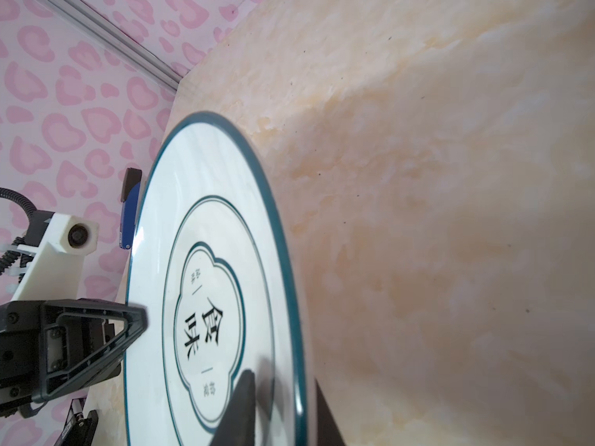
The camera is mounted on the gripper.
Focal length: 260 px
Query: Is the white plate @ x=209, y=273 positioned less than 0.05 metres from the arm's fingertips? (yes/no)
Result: No.
